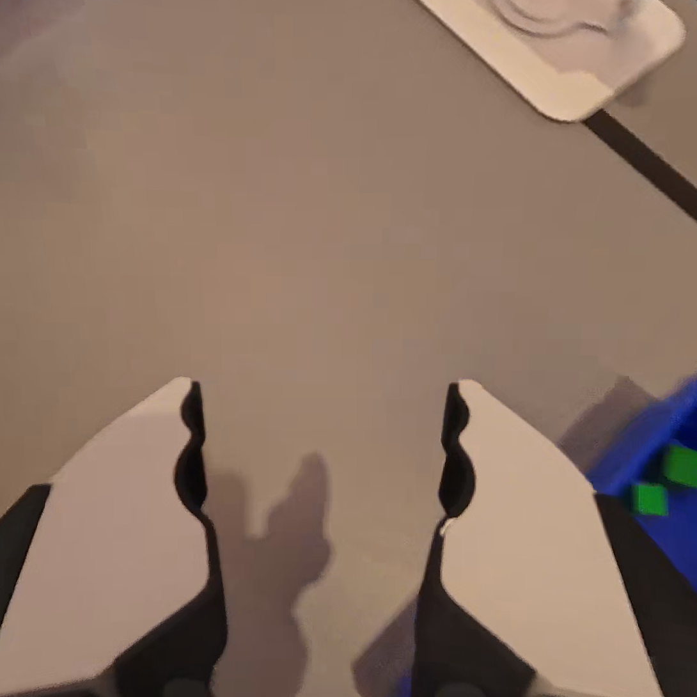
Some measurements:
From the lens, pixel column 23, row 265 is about 16.0 inches away.
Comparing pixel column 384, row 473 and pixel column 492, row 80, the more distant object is pixel column 492, row 80.
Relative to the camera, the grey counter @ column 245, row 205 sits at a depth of 17.2 inches.
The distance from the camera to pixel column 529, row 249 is 17.1 inches.
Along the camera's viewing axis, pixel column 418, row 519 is 13.8 inches out.
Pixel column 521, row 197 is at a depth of 17.8 inches.
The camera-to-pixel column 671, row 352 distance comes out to 16.1 inches.
